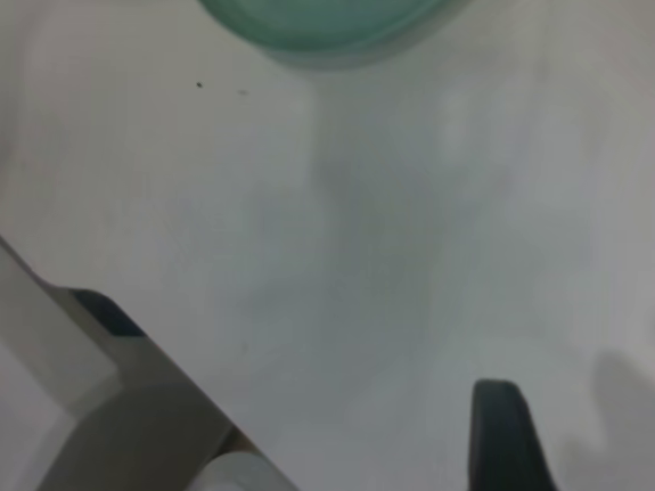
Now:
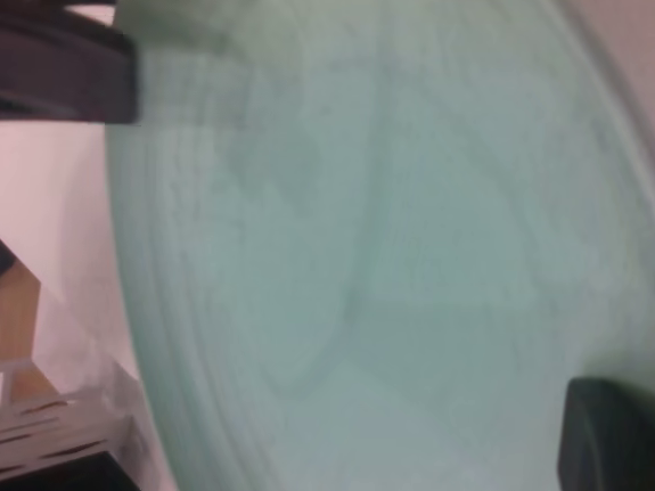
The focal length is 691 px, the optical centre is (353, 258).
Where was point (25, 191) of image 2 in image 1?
out of view
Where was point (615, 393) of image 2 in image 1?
on the gripper
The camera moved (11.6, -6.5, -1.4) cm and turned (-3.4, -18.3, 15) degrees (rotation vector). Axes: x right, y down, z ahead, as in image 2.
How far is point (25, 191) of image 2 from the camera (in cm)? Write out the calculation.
Match in image 1: out of view, so can't triangulate
Depth by eye ≈ 58.1 cm
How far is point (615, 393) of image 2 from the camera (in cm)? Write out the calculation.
Match in image 1: it moves with the camera, so can't triangulate
Depth by eye ≈ 11.8 cm
